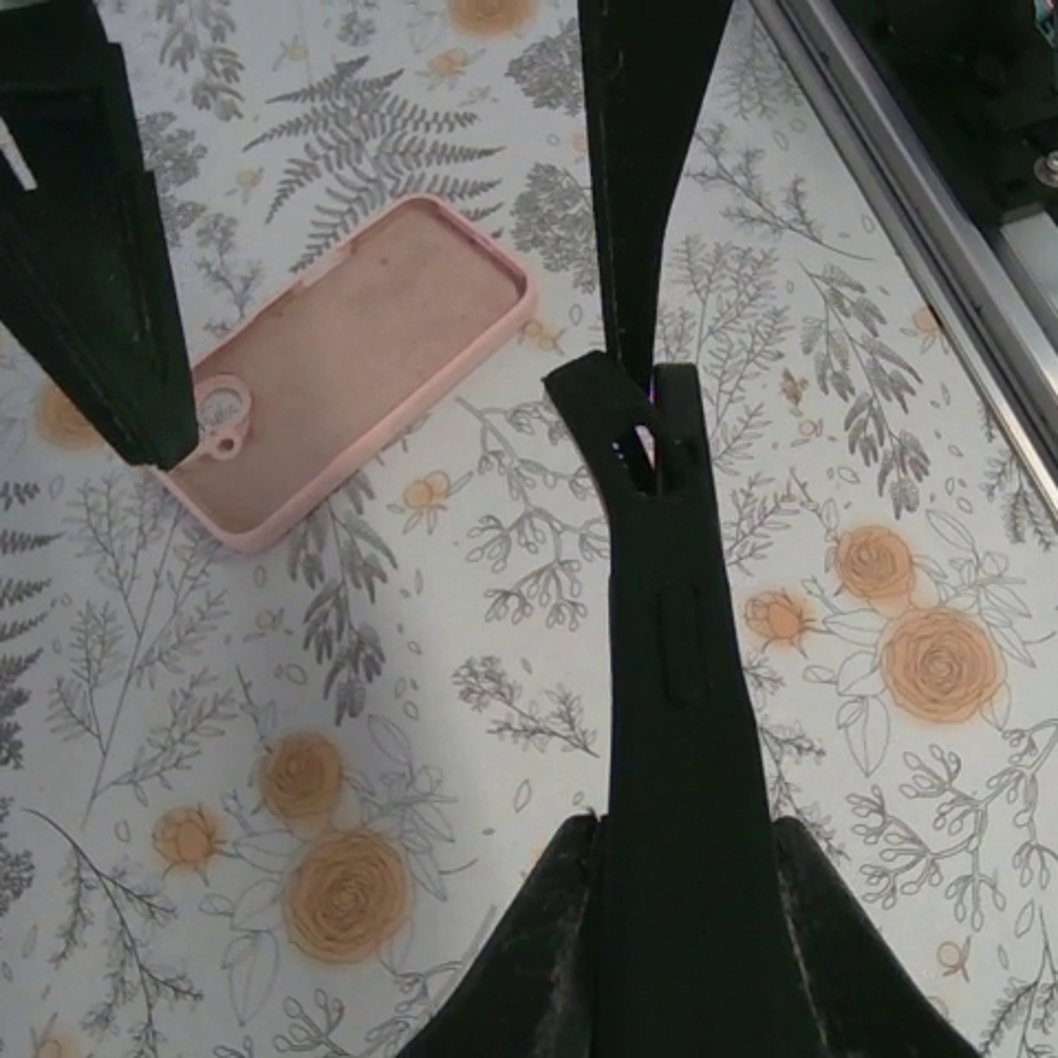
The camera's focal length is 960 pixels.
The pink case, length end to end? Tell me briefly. Around 15.4 cm, longest side.
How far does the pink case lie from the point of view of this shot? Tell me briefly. The pink case sits about 36.3 cm away.
